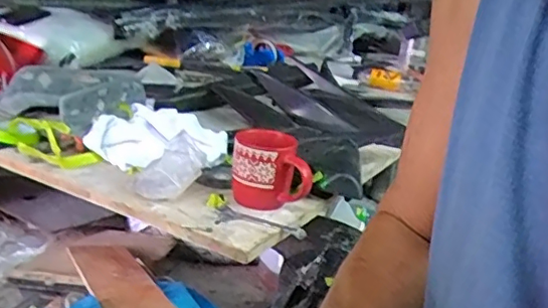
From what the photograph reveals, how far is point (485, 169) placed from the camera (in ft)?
0.863

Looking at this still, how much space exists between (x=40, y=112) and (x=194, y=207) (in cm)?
52.7

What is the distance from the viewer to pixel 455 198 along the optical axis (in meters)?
0.291

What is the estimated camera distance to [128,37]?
5.168 feet

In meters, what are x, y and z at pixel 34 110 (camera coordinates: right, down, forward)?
(-0.477, -0.087, 1.189)

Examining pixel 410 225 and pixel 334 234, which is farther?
pixel 334 234

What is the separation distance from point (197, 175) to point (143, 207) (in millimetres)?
93

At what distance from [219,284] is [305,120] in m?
0.439

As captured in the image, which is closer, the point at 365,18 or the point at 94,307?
the point at 94,307

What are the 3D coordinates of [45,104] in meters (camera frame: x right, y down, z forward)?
(-0.466, -0.102, 1.217)

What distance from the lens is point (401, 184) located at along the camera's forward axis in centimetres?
39.8

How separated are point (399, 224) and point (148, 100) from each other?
3.032 feet

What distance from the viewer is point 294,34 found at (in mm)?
2042

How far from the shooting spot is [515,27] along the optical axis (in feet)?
0.853

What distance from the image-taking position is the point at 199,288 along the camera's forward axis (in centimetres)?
137.2

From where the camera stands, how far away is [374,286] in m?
0.353

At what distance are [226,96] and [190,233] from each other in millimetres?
585

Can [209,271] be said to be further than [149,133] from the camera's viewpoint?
Yes

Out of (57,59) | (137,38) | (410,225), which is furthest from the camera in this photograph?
(137,38)

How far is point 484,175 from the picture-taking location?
0.263 meters

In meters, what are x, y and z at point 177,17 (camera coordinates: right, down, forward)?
(-0.268, -0.378, 1.662)

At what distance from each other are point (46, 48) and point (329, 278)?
813 millimetres

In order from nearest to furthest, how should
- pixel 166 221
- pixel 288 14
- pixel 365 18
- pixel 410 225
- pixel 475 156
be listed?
pixel 475 156 → pixel 410 225 → pixel 166 221 → pixel 288 14 → pixel 365 18
